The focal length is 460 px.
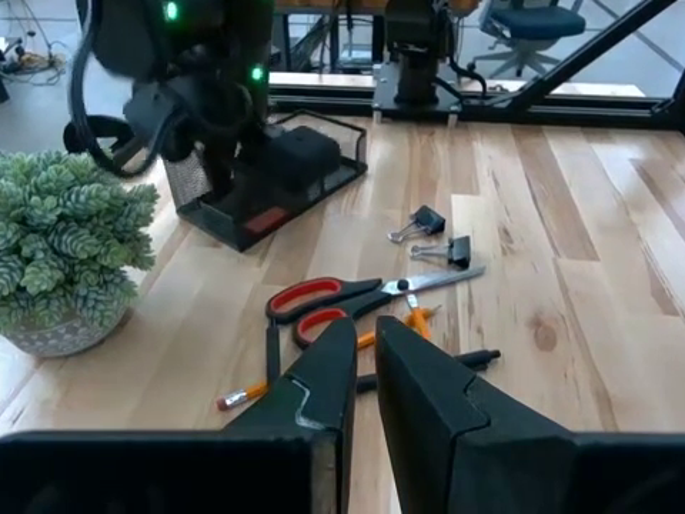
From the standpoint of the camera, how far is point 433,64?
0.639 metres

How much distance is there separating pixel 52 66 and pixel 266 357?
412.0 cm

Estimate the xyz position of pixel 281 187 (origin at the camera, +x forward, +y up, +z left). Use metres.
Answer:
(0.500, 0.075, 0.066)

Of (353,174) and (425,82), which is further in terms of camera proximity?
(425,82)

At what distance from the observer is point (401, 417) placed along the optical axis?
0.264 feet

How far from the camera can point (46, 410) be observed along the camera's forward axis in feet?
1.003

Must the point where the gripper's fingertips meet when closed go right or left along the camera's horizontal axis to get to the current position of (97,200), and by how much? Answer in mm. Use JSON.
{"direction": "left", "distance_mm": 167}

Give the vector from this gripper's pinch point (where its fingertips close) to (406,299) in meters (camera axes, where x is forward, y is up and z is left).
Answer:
(0.280, -0.015, -0.046)

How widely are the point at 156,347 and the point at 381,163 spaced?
0.347 meters

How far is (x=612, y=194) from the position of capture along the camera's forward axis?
1.694 ft

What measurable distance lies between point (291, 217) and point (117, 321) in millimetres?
201

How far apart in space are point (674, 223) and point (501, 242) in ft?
0.612

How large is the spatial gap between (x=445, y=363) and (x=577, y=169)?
22.10 inches

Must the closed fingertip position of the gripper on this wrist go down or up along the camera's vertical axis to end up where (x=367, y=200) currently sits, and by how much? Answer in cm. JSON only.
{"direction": "up", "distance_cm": 8.2}

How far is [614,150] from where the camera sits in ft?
1.960

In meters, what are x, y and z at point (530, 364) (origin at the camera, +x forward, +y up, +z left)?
(0.337, -0.078, -0.136)

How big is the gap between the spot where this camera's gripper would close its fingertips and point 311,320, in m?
0.259

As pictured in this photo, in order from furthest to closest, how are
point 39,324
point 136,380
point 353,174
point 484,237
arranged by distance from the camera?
point 353,174
point 484,237
point 136,380
point 39,324

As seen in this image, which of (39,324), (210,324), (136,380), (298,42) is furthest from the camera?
(298,42)

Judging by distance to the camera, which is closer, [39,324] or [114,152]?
[39,324]

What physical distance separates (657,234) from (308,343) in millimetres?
364

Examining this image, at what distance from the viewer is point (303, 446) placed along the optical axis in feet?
0.114

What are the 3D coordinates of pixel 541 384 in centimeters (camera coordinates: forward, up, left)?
(32.4, -8.9, -13.9)

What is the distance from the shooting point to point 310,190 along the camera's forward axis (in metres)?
0.499

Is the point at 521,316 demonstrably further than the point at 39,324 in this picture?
Yes

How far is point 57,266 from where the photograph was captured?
0.286 meters

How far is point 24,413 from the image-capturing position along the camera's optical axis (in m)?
0.304
